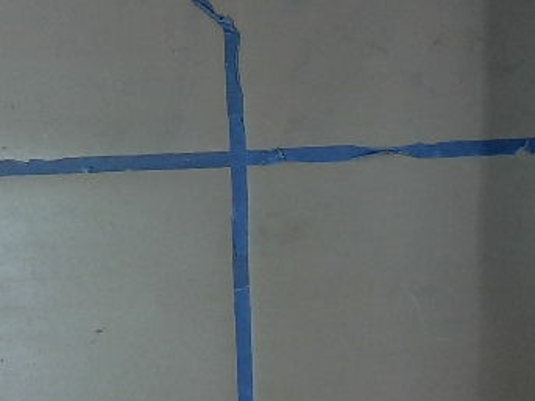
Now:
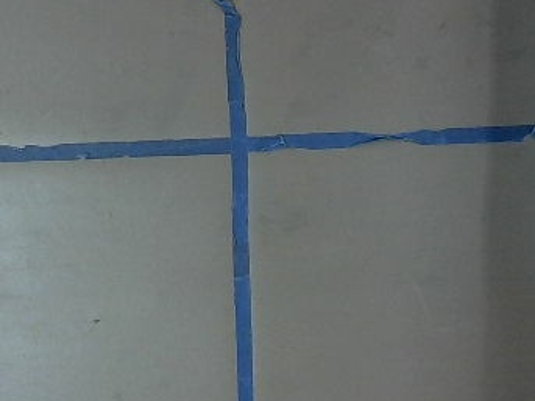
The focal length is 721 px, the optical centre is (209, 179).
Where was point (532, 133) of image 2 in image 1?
[525, 146]
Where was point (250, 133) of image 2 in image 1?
[249, 147]
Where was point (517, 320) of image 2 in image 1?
[512, 330]
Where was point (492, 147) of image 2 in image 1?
[485, 160]
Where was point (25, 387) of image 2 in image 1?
[29, 397]
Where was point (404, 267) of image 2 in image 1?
[401, 278]
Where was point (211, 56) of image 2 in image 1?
[211, 72]
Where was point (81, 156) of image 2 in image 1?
[84, 170]
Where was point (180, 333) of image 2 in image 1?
[181, 343]
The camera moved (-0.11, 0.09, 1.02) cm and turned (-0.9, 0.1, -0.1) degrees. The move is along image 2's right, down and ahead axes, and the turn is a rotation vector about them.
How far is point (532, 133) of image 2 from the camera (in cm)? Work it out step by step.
In image 1: (525, 146)
Lens distortion: small
Corrected for the turn = (525, 146) rotated by (0.9, -0.1, 0.1) degrees = (524, 135)
Shift in x = 524 - 532 = -8 px, too small to triangulate
Depth: about 44.1 cm
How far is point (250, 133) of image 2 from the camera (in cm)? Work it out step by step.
In image 1: (249, 147)
Lens distortion: small
Corrected for the turn = (249, 147) rotated by (0.9, -0.1, 0.1) degrees = (248, 136)
Shift in y = 136 - 133 = 3 px, too small to triangulate
Depth: about 44.4 cm
